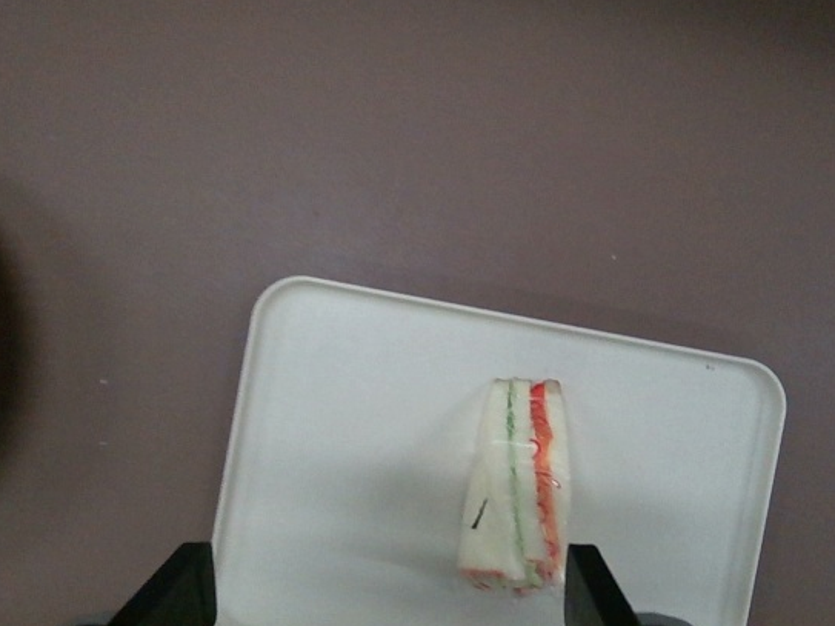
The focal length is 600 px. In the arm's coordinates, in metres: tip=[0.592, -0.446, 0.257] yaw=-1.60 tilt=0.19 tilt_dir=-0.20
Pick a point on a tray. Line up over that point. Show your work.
Tray: at (365, 382)
Where the gripper would land: (408, 442)
Error right in the picture ≈ -0.029 m
Error up in the picture ≈ 0.042 m
Picture right, in the arm's axes = (cos(yaw), sin(yaw)) = (cos(-1.60), sin(-1.60)) = (-0.029, -1.000)
Picture up, in the arm's axes = (-sin(yaw), cos(yaw)) = (1.000, -0.029)
Move = error right × picture right + error up × picture up = -0.029 × (-0.029, -1.000) + 0.042 × (1.000, -0.029) = (0.043, 0.028) m
Target = tip + move = (0.592, -0.446) + (0.043, 0.028) = (0.635, -0.418) m
Distance to move = √(0.043² + 0.028²) = 0.051 m
Lined up already (within 0.02 m)? 0.051 ≥ 0.02, so no
